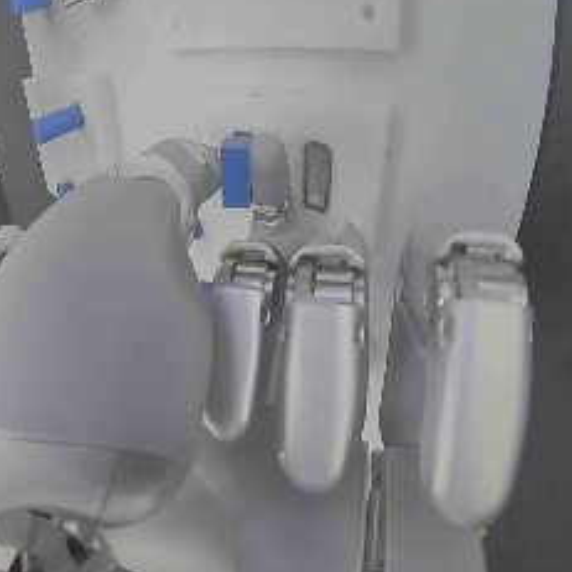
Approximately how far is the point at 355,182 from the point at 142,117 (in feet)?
0.432

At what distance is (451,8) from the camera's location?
0.088 meters

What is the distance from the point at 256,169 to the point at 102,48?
138 mm

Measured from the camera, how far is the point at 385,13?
0.093 m

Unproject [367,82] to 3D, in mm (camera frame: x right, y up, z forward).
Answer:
(32, 57, 112)

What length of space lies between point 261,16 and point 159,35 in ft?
0.224

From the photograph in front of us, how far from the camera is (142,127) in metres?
0.179

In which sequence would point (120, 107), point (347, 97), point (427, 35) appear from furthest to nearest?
point (120, 107) → point (347, 97) → point (427, 35)

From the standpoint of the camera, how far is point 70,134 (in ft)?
0.694

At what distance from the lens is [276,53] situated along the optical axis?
122mm

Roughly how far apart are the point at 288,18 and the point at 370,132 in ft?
0.147

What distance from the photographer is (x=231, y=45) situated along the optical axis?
0.122 m

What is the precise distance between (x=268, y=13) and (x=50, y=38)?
0.721ft

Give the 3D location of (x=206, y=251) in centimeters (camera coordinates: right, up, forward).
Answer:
(-4.7, 1.7, 19.6)

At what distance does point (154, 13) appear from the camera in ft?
0.452

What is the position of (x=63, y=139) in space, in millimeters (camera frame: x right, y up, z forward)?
(-183, 95, 221)

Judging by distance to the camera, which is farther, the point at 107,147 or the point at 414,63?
the point at 107,147

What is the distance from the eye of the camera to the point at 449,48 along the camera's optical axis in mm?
94

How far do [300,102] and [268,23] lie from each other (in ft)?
0.091

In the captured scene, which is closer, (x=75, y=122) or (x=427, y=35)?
(x=427, y=35)

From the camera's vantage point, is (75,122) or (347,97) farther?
(75,122)

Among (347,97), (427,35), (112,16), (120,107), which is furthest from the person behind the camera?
(120,107)

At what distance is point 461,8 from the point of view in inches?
3.39
